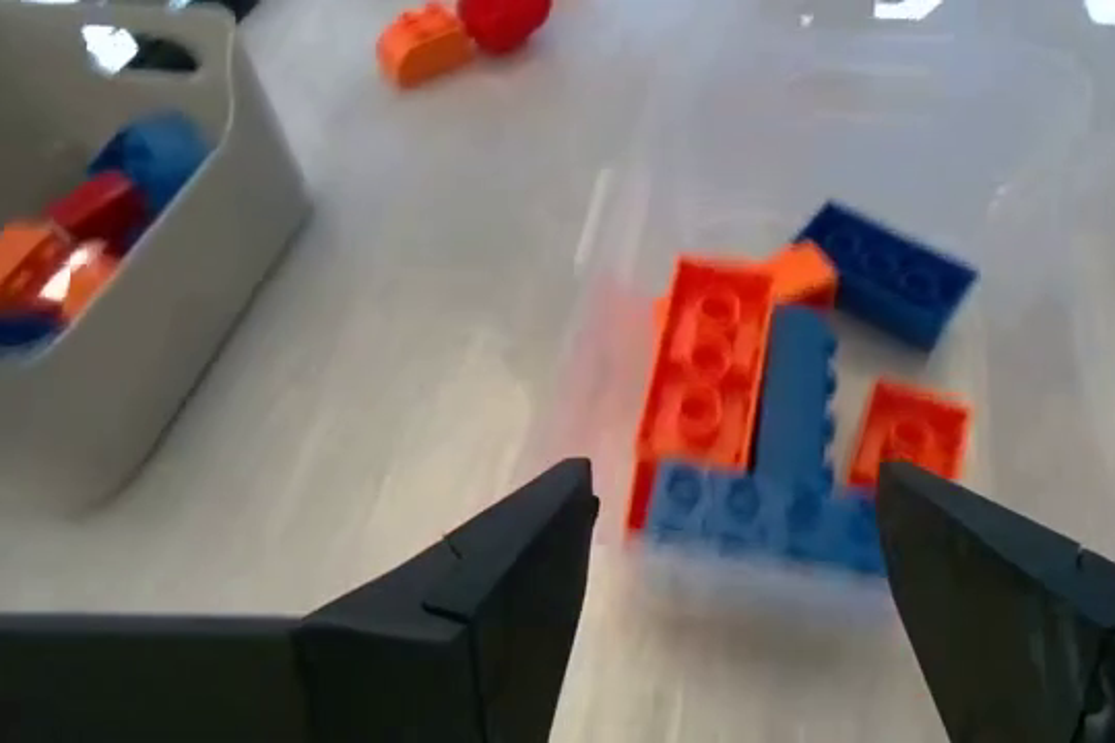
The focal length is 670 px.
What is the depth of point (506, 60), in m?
0.380
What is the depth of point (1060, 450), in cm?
23.1
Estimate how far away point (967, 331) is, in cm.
26.0
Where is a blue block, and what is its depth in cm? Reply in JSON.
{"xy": [903, 285], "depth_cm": 23.8}
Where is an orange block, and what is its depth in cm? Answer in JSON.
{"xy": [917, 422], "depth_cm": 20.8}
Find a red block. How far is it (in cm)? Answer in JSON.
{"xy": [701, 401], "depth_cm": 19.3}
